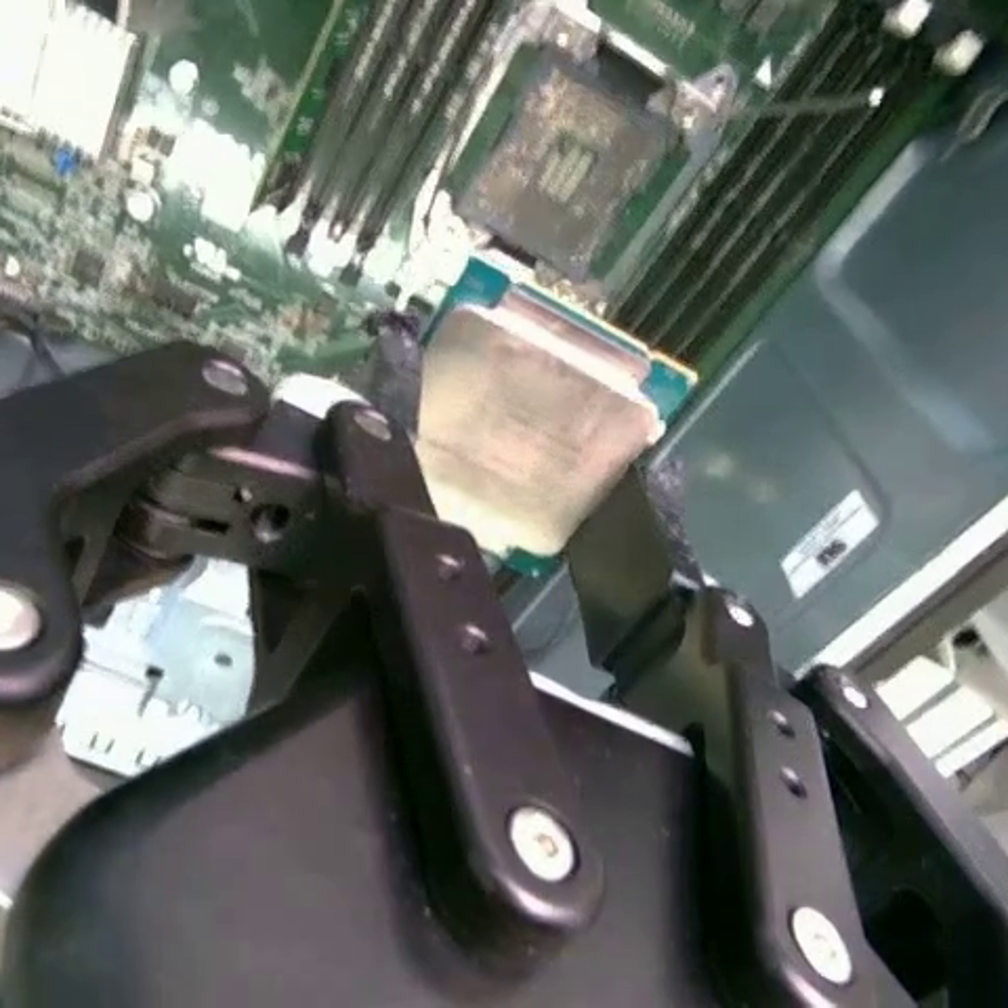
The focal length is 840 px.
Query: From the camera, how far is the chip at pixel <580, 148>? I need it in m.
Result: The chip at pixel <580, 148> sits about 0.268m away.
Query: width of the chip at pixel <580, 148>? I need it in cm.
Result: Something like 4.7cm.
